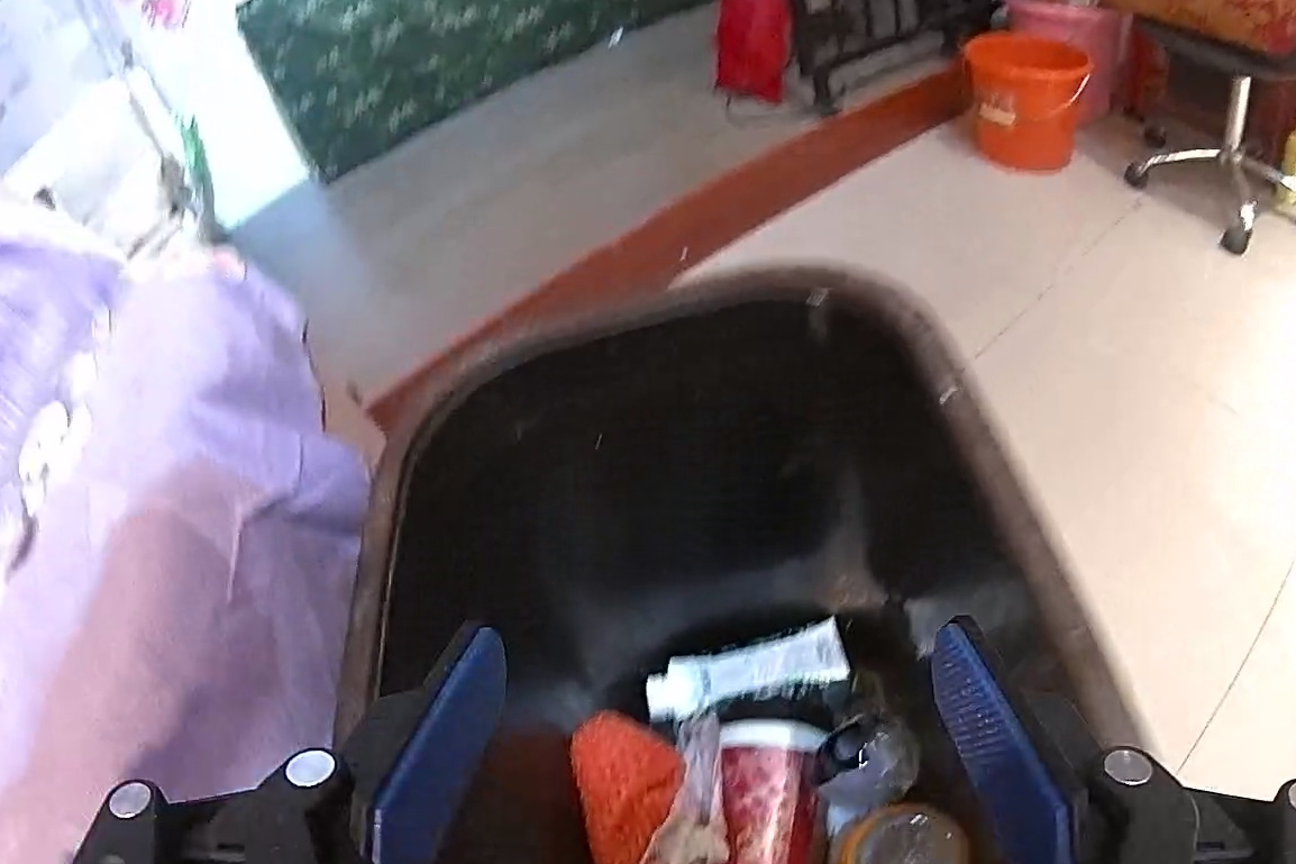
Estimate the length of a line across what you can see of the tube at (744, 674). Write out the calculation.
True size ≈ 13.2 cm
Edge pixels: (646, 700), (844, 649)
Size in pixels = sqrt((844 - 646)^2 + (700 - 649)^2) = 204 px
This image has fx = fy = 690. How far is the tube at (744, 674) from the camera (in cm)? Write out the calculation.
Depth = focal length * true size / size in pixels = 690 * 13.2 / 204 = 44.6 cm
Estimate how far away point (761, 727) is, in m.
0.343
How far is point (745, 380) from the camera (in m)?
0.294
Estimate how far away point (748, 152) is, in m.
1.339
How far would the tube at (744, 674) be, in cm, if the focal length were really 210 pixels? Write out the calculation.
Depth = focal length * true size / size in pixels = 210 * 13.2 / 204 = 13.6 cm
